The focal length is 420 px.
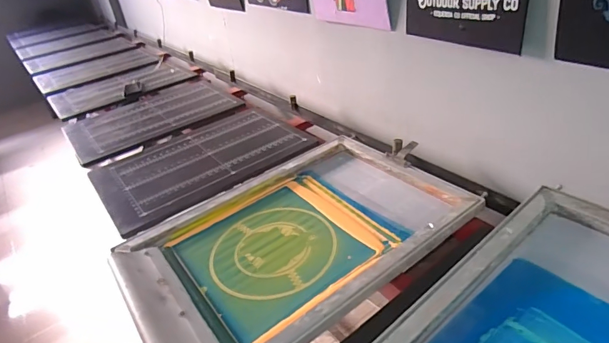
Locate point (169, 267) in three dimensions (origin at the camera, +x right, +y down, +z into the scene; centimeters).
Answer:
(-26.5, 18.7, 84.6)

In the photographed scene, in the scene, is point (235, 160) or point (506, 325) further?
point (235, 160)

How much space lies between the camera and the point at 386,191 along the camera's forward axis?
0.970 meters

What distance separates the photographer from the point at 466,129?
1.026 meters

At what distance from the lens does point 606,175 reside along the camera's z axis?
81.5 cm

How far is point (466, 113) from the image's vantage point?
101.7cm

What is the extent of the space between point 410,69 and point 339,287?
24.98 inches

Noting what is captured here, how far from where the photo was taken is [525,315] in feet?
1.944

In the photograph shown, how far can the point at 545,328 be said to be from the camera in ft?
1.873

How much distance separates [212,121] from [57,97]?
2.490 feet

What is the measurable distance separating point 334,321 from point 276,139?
689 mm

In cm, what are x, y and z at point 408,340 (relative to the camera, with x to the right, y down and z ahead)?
(14.3, 22.9, 58.0)

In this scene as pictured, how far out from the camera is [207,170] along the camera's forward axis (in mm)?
1166

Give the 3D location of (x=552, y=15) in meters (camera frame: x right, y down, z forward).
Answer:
(0.449, -0.283, 0.721)

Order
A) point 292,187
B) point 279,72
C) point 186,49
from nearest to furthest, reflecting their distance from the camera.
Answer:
point 292,187 → point 279,72 → point 186,49

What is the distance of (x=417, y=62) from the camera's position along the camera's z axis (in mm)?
1060

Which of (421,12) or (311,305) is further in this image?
(421,12)

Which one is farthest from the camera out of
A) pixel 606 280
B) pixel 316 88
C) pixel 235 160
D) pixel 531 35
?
pixel 316 88

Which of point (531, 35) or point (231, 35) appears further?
point (231, 35)

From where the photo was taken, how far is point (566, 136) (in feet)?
2.850

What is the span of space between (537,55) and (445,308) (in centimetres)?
51.2

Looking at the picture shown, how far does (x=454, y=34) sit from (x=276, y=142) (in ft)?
1.971

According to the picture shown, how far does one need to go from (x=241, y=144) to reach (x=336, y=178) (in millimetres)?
364
